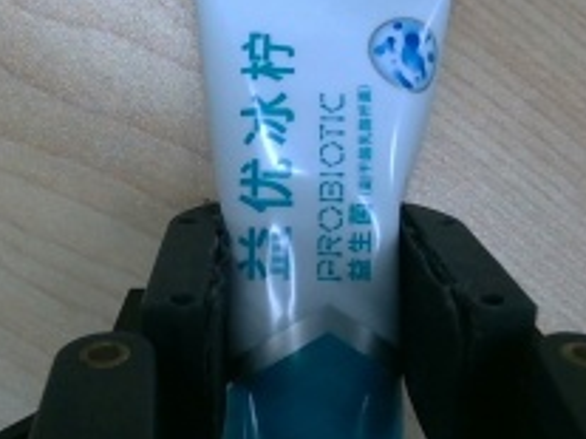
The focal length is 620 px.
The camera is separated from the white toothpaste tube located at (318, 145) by 3 in.
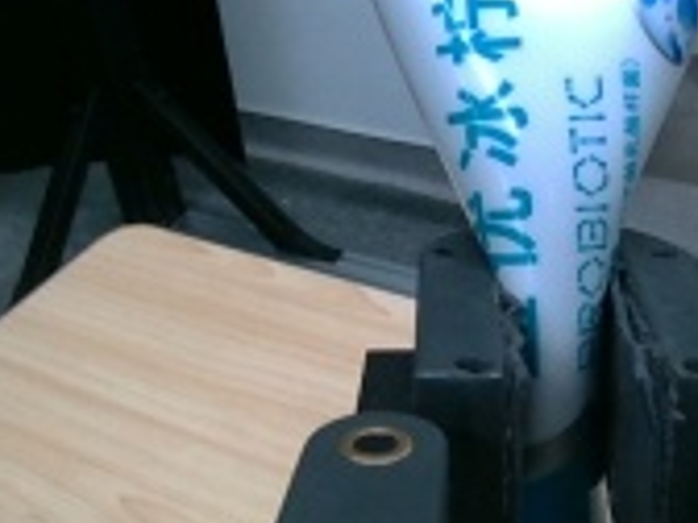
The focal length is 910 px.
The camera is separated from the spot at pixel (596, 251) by 3 in.
